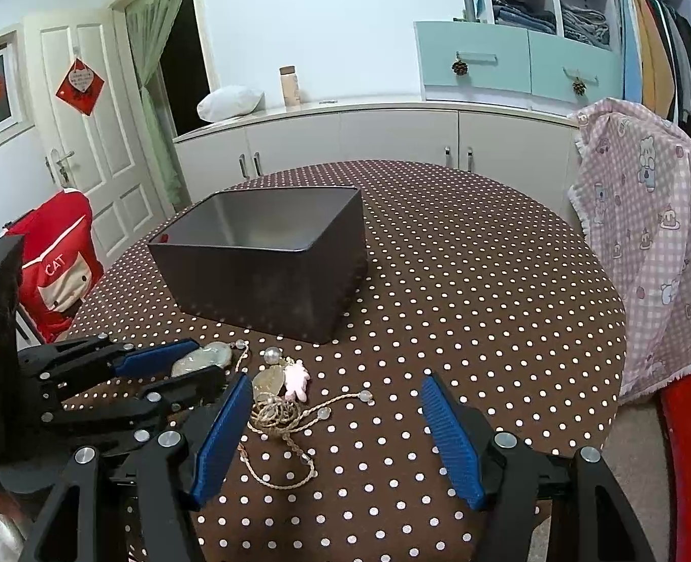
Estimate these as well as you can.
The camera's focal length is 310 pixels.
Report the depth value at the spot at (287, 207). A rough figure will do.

25 centimetres

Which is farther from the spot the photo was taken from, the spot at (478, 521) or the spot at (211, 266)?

The spot at (211, 266)

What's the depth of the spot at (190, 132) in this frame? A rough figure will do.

117 centimetres

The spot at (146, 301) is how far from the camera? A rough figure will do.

25 centimetres

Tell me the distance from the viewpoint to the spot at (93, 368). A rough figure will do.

14 centimetres

